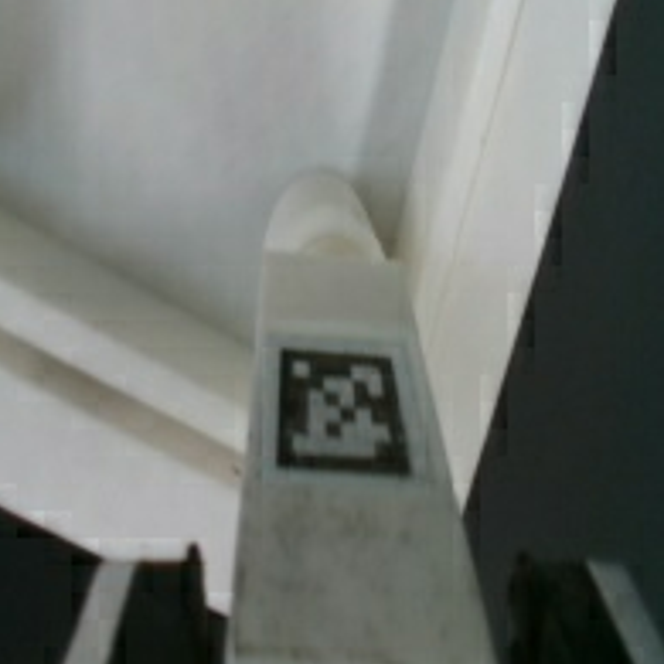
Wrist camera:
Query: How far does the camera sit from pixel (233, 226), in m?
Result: Approx. 0.148m.
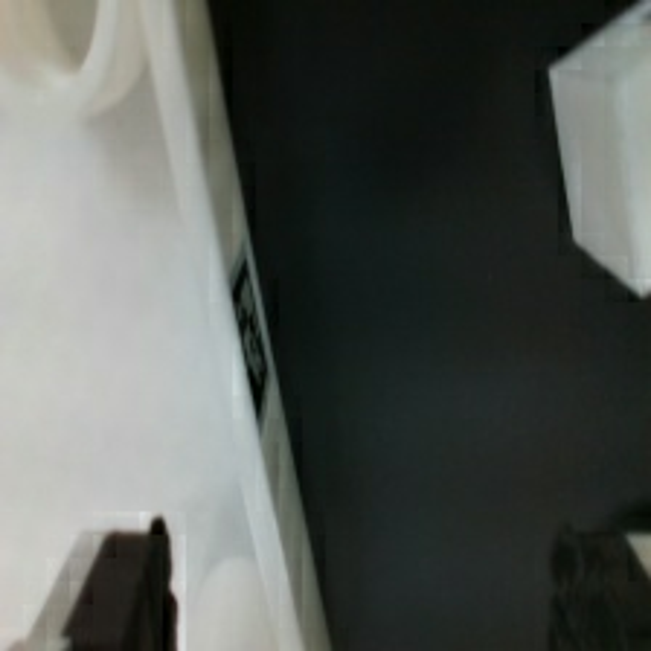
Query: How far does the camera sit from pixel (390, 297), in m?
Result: Approx. 0.134m.
